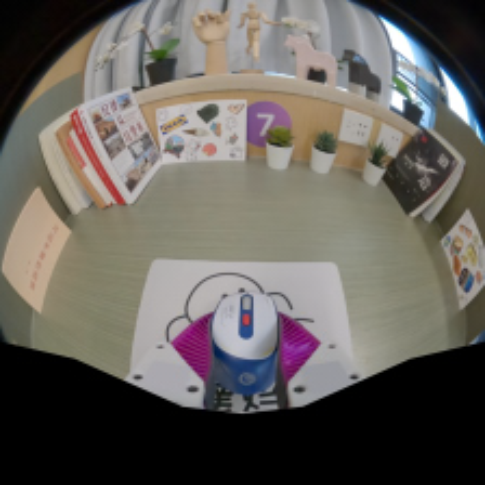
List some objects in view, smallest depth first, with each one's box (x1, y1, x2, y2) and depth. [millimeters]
- book: [71, 89, 160, 206]; 239 mm
- small potted succulent: [364, 143, 390, 186]; 344 mm
- purple round sign: [247, 102, 292, 147]; 346 mm
- small potted succulent: [266, 126, 294, 171]; 353 mm
- small potted succulent: [310, 130, 338, 173]; 357 mm
- sticker sheet: [156, 100, 247, 165]; 368 mm

